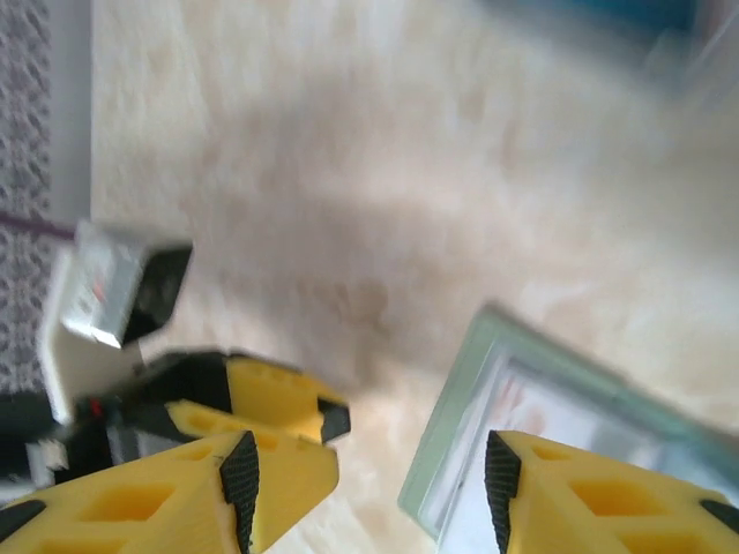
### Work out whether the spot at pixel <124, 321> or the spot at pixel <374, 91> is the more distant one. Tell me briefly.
That's the spot at pixel <374, 91>.

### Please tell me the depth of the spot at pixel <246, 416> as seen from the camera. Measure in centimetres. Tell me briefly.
Roughly 21.5 centimeters.

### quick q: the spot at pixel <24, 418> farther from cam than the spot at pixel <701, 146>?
yes

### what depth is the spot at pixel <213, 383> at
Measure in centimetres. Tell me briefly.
Maybe 21.5 centimeters.

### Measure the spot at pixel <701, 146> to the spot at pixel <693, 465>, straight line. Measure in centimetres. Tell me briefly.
It's about 9.5 centimeters.

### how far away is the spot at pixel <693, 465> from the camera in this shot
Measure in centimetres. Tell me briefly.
Looks like 13.2 centimeters.

